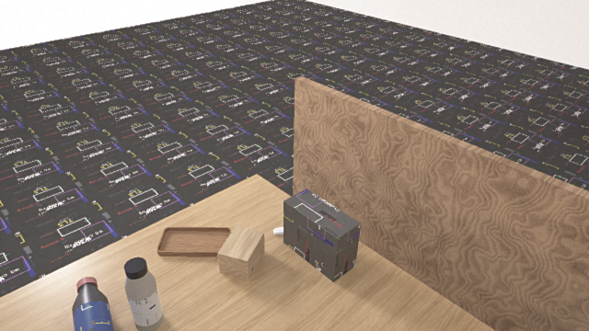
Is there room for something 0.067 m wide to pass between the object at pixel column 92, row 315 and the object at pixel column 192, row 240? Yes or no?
yes

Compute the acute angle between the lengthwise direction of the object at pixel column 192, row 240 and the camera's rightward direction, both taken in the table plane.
0 degrees

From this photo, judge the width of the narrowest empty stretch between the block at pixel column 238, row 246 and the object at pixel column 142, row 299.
0.115 m

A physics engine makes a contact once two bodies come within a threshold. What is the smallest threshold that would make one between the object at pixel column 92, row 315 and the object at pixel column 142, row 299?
0.028 m

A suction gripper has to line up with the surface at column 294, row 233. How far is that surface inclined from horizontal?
90 degrees

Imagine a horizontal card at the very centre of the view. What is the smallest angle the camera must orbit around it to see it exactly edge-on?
33 degrees

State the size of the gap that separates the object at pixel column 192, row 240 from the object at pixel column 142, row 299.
0.116 m

